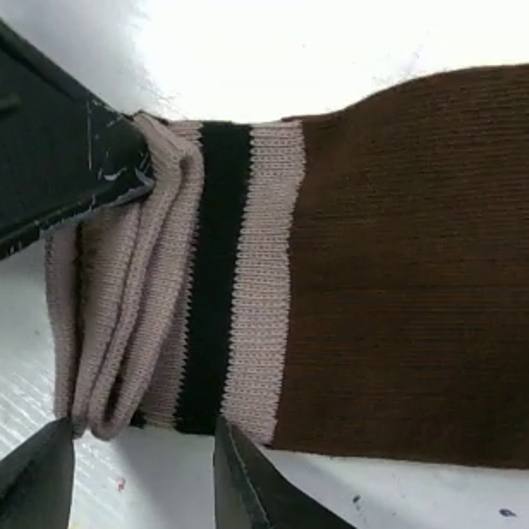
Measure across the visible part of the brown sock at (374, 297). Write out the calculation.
Physical size ≈ 7.5 cm
Endpoints: (374, 95), (374, 456)
Size in pixels = 456 - 95 = 361 px
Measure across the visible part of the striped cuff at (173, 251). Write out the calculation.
Physical size ≈ 6.8 cm
Endpoints: (168, 427), (178, 125)
Size in pixels = √((178 - 168)² + (427 - 125)²) = 302 px
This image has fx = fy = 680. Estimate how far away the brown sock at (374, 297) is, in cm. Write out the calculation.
Distance = focal length × physical size / size in pixels = 680 × 7.5 / 361 = 14.1 cm
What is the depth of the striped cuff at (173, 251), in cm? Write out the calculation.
Distance = focal length × physical size / size in pixels = 680 × 6.8 / 302 = 15.3 cm
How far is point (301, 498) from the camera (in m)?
0.10
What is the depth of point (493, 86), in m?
0.13
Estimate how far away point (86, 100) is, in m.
0.13
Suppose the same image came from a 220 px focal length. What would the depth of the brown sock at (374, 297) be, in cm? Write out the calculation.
Distance = focal length × physical size / size in pixels = 220 × 7.5 / 361 = 4.6 cm
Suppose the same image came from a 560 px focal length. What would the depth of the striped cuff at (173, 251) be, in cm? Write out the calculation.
Distance = focal length × physical size / size in pixels = 560 × 6.8 / 302 = 12.6 cm
